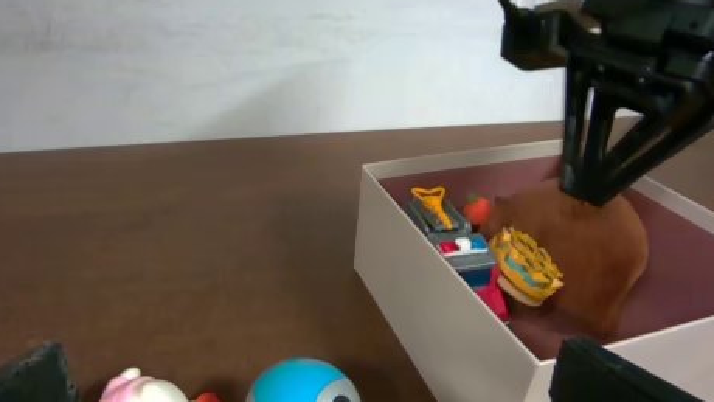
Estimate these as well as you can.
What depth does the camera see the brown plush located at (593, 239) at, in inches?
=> 12.9 in
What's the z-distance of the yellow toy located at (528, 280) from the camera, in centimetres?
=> 31.6 cm
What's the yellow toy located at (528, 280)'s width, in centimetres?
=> 4.9 cm
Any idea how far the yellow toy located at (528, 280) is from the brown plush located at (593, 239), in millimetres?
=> 55 mm
